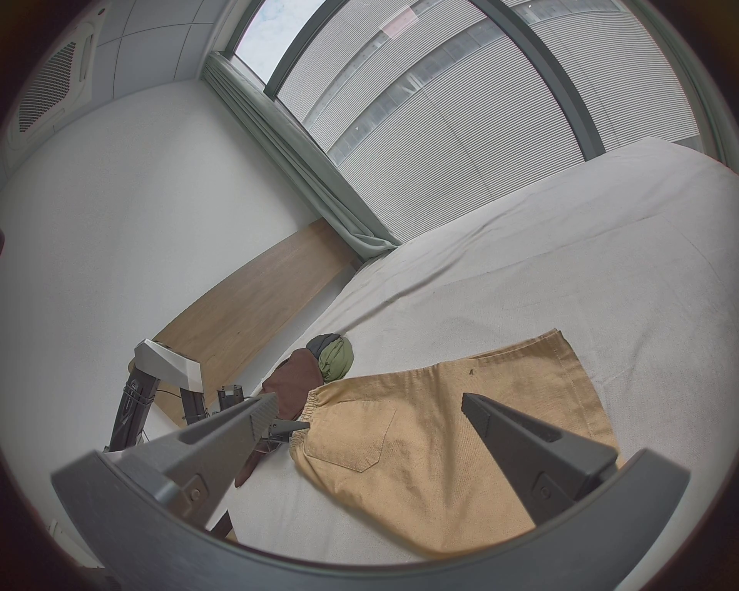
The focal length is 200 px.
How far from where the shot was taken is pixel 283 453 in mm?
355

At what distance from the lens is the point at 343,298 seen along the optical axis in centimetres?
106.3

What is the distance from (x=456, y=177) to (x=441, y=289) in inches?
31.94

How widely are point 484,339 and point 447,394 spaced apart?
12.0cm

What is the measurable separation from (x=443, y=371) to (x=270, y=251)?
112.3 centimetres

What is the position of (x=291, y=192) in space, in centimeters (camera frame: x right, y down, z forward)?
(-55.5, -75.3, 129.6)

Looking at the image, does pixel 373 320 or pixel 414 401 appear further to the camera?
pixel 373 320

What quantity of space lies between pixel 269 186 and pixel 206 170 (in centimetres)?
44.3

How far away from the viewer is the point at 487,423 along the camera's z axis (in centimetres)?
6.7

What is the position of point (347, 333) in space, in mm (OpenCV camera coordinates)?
(-71, 127, 671)

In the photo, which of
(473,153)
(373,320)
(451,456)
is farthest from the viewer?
(473,153)

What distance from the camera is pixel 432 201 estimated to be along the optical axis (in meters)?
1.08

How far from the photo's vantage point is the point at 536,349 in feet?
0.67

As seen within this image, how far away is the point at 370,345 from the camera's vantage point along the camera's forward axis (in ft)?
1.71

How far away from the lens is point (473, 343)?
1.003 feet

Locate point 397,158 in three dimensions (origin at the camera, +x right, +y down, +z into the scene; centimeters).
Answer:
(17.3, -80.6, 101.9)

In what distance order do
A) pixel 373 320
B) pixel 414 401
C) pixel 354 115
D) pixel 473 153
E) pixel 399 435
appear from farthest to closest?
pixel 354 115 → pixel 473 153 → pixel 373 320 → pixel 414 401 → pixel 399 435

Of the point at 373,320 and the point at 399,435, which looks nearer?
the point at 399,435

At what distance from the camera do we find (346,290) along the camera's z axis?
3.783 feet

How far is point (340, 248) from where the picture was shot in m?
1.41

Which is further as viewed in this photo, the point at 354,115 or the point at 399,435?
the point at 354,115

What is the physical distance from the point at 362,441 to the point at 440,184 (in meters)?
1.20

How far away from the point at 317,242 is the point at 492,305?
1187 millimetres
